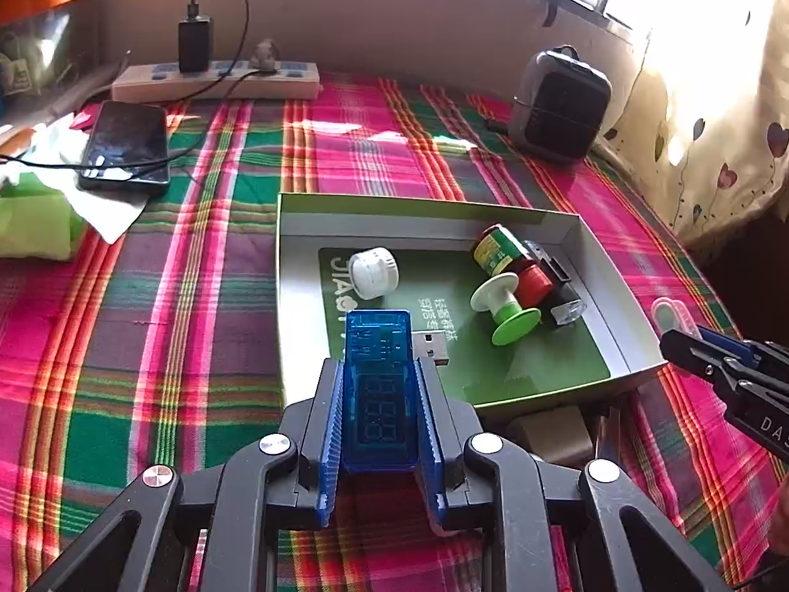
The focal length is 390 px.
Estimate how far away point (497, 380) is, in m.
0.205
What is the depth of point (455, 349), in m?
0.215
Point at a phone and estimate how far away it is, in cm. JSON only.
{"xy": [126, 133], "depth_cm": 27.3}
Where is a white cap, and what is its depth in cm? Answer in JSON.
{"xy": [374, 272], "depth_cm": 21.1}
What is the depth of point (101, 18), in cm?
38.9
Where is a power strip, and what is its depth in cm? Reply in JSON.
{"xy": [297, 79], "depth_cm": 39.7}
